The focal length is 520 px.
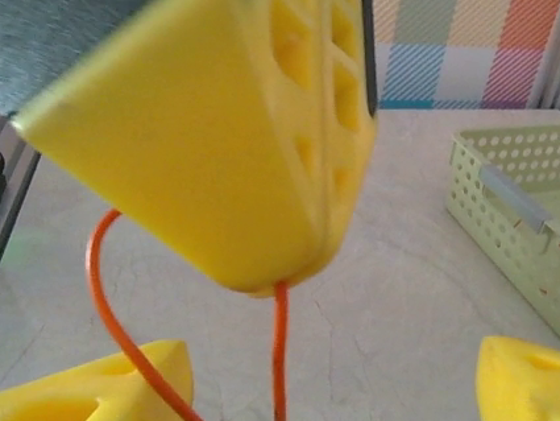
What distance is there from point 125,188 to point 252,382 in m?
0.291

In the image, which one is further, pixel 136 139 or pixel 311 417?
pixel 311 417

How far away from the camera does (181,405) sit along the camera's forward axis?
0.091 metres

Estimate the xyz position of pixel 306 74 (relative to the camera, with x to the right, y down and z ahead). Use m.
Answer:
(0.004, -0.019, 0.072)

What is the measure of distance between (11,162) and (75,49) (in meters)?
0.519

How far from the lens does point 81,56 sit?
0.062 m

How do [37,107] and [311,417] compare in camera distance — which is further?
[311,417]

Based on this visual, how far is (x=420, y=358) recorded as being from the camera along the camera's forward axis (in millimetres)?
357

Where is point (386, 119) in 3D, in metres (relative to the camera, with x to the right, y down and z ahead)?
(0.142, -0.121, 0.674)

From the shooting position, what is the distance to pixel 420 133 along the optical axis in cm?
64.3

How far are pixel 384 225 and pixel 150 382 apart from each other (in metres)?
0.414

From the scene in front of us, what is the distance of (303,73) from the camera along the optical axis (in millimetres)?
72

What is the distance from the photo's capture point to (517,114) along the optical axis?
0.724 metres

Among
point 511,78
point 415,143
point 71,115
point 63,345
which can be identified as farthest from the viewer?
point 511,78

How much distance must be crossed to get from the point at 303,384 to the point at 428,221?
0.731 feet

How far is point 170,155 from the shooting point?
0.207 ft

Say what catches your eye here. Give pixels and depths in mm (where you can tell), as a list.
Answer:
- orange cable (277, 380)
- green basket (543, 235): 367 mm

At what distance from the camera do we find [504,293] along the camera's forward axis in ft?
1.355
